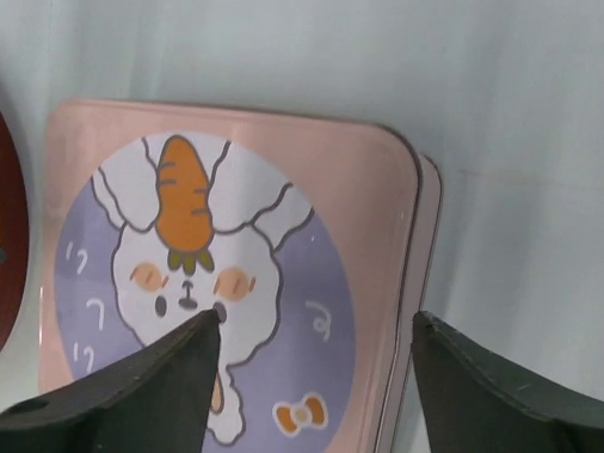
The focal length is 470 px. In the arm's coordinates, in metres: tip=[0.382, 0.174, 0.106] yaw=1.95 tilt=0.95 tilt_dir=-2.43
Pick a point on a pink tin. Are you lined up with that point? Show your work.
Pink tin: pixel (293, 222)
Spot straight below the gripper: (344, 312)
Error right in the image: about -0.020 m
Error up in the image: about 0.034 m
Image right, in the arm's axes = (cos(yaw), sin(yaw)) = (cos(1.95), sin(1.95)) = (-0.370, 0.929)
Image up, in the arm's axes = (-sin(yaw), cos(yaw)) = (-0.929, -0.370)
Move = error right * image right + error up * image up = -0.020 * (-0.370, 0.929) + 0.034 * (-0.929, -0.370) = (-0.024, -0.031) m
Goal = tip + move = (0.382, 0.174) + (-0.024, -0.031) = (0.358, 0.143) m
Distance to move = sqrt((-0.024)^2 + (-0.031)^2) = 0.039 m
Lined up (within 0.02 m)? 0.039 >= 0.02, so no
